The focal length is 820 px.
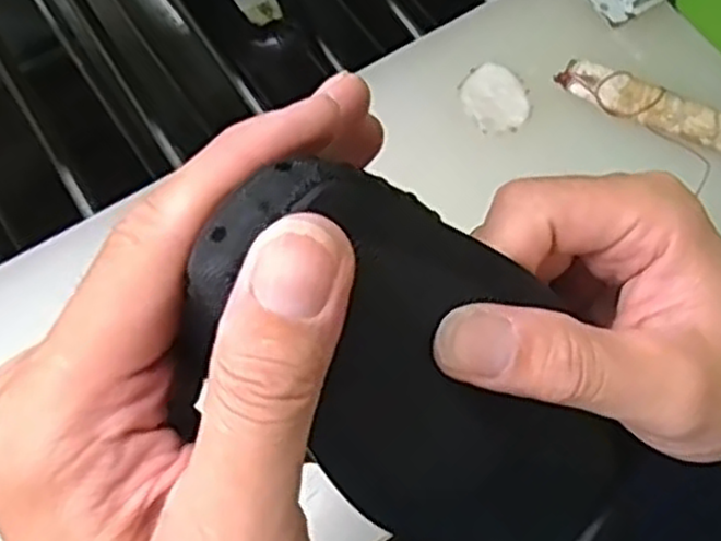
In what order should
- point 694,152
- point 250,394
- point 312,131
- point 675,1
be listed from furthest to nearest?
point 675,1, point 694,152, point 312,131, point 250,394

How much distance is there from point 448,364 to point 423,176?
284mm

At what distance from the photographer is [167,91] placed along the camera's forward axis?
2.692ft

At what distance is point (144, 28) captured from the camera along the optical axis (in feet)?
2.792

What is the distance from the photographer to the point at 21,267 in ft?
1.543

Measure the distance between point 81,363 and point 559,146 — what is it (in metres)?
0.364

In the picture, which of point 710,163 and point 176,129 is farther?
point 176,129

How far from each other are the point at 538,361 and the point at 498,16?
0.367 meters

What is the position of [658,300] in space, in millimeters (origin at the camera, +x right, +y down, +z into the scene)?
(88, 9, 234)

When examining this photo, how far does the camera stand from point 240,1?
0.564 meters

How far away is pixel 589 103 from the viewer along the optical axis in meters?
0.484

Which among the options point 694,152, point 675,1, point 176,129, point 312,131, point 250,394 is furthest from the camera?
point 176,129

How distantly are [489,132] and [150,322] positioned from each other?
34.6 cm

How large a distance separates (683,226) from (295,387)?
12.9cm

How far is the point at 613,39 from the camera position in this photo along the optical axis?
1.678ft

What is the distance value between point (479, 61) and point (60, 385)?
0.394 metres

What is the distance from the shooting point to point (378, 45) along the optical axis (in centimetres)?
84.1

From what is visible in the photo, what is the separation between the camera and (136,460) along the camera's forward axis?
179 mm

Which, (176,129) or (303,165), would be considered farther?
(176,129)

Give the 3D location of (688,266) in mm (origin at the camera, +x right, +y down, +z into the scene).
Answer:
(96, -1, 230)

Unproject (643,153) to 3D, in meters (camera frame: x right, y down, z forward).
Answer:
(0.169, -0.070, 0.469)

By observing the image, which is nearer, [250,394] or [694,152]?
[250,394]

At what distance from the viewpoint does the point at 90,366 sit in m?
0.175
